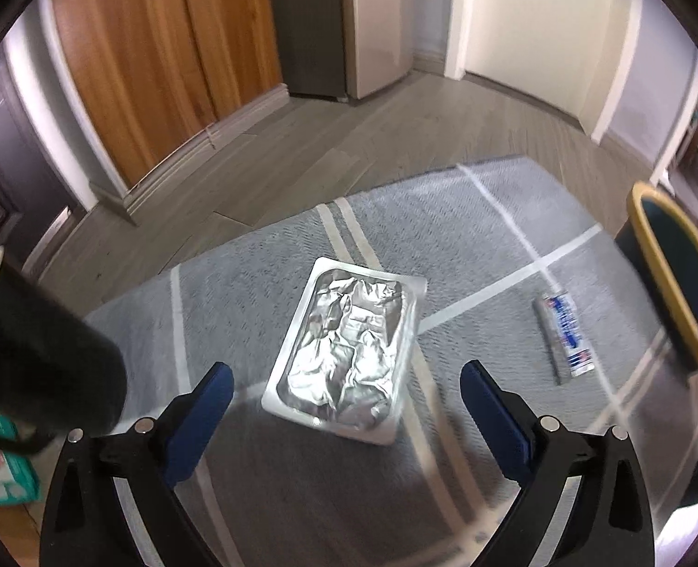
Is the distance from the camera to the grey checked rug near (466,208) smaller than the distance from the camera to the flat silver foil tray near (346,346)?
no

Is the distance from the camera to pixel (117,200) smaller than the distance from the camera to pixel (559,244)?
no

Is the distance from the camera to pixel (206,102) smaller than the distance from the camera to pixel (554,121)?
yes

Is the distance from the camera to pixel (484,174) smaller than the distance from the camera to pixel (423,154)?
yes

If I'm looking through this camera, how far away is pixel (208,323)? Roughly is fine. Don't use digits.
one hundred fifty-five millimetres

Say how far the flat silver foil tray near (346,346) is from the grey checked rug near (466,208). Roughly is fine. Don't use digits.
one hundred thirty-nine millimetres

